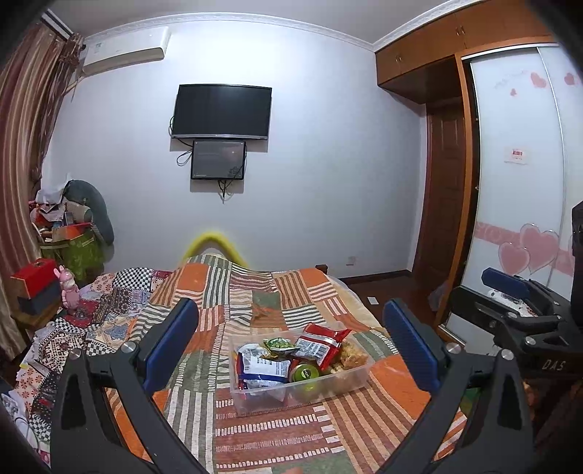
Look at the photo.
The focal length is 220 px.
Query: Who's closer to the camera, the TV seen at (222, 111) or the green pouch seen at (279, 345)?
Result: green pouch
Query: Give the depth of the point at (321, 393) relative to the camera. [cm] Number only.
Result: 31.9
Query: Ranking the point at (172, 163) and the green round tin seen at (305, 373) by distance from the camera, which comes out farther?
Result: point at (172, 163)
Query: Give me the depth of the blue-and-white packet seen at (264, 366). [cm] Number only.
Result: 32.6
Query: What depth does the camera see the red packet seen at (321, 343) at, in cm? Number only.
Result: 36.6
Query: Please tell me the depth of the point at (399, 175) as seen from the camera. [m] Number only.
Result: 2.037
